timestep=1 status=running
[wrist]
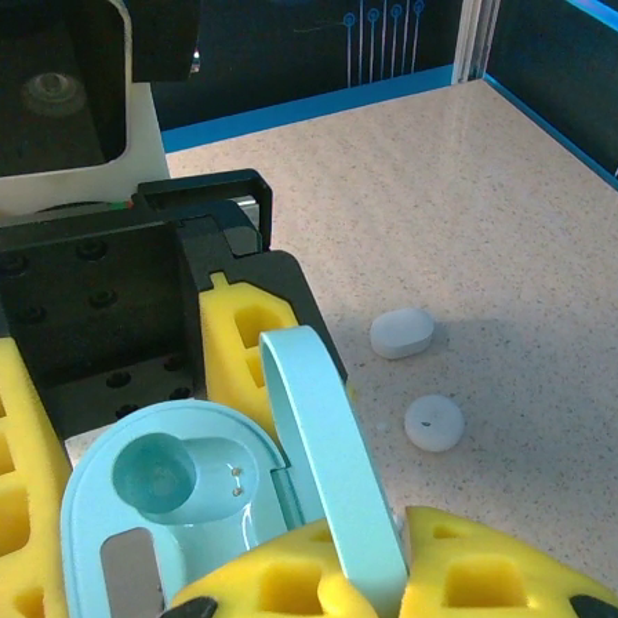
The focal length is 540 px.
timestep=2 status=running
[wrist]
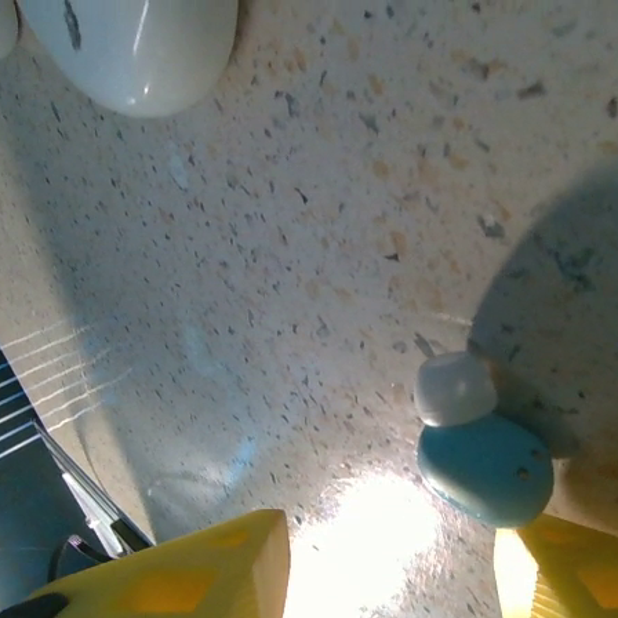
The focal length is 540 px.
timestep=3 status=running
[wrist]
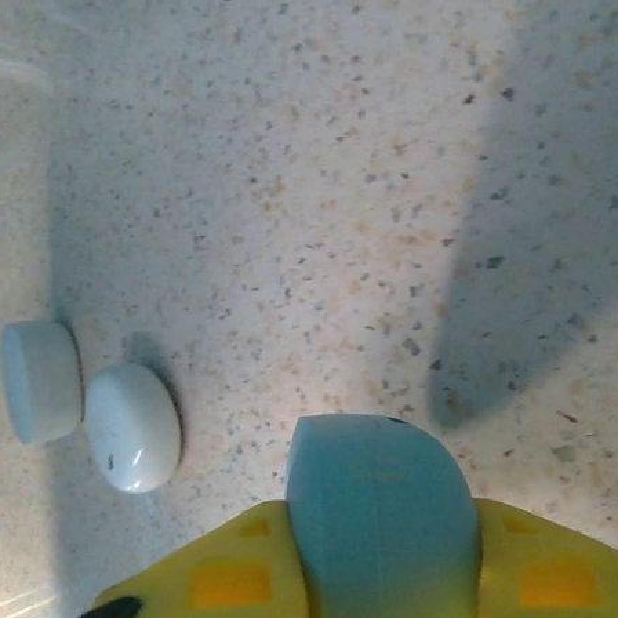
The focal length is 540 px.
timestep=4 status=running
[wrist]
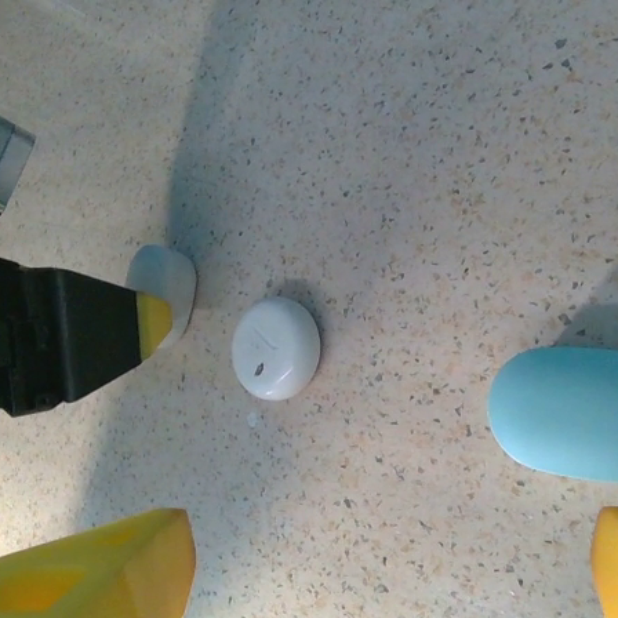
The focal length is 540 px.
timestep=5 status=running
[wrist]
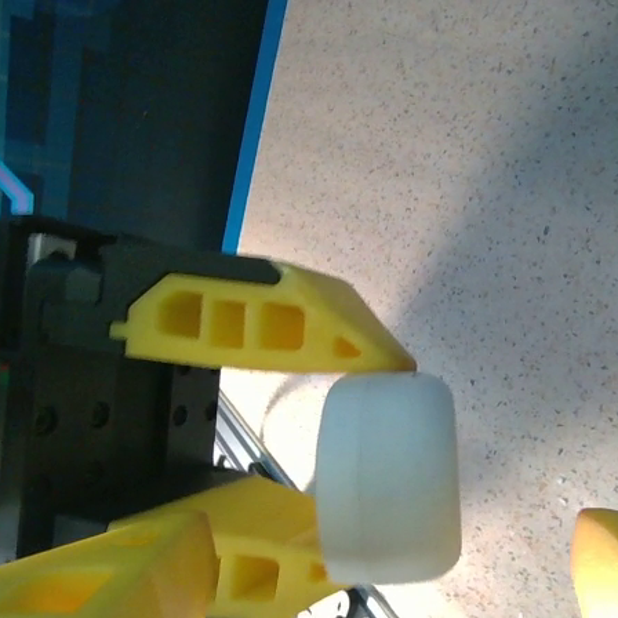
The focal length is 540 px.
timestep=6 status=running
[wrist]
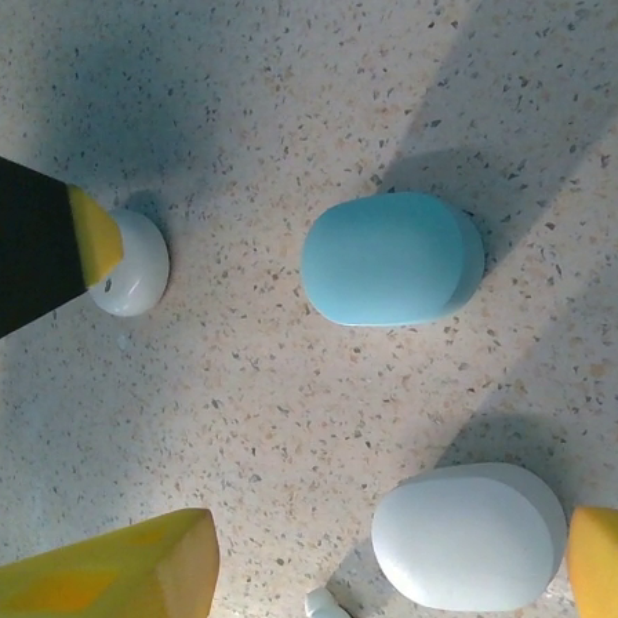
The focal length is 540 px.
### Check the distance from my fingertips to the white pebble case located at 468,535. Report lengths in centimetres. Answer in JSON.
{"estimate_cm": 6.9}

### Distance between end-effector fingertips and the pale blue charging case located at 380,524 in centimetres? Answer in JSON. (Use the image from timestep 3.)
{"estimate_cm": 2.5}

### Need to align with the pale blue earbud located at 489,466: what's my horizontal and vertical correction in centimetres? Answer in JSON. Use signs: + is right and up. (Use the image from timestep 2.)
{"right_cm": 1.4, "up_cm": 2.1}

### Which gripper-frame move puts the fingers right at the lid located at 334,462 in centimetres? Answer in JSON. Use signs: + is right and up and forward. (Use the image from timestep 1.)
{"right_cm": -0.8, "up_cm": 2.5, "forward_cm": -1.1}

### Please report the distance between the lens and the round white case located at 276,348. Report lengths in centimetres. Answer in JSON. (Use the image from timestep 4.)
{"estimate_cm": 24.7}

